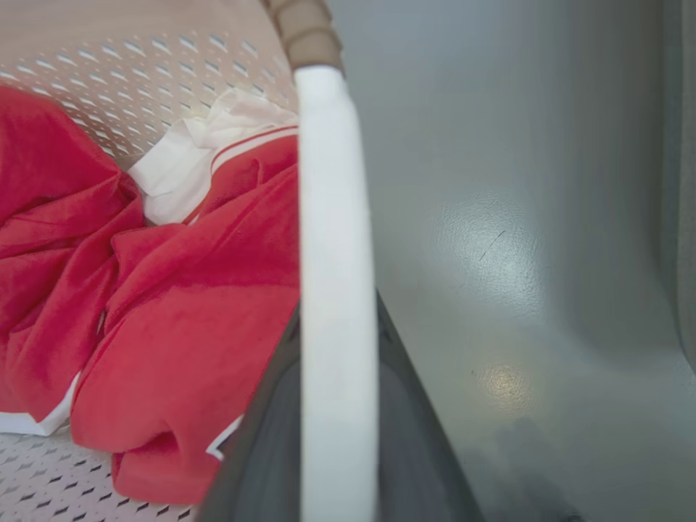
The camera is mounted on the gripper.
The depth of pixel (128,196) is 20.0 centimetres.
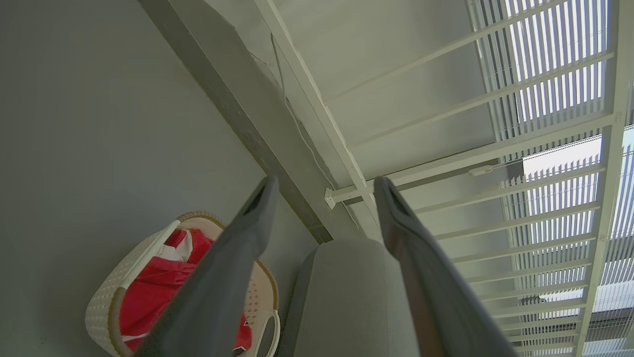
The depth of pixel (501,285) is 115.9 centimetres.
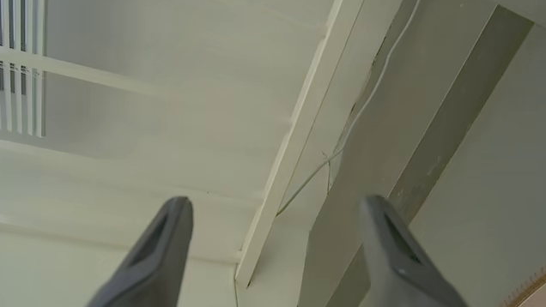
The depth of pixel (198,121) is 102.6 centimetres.
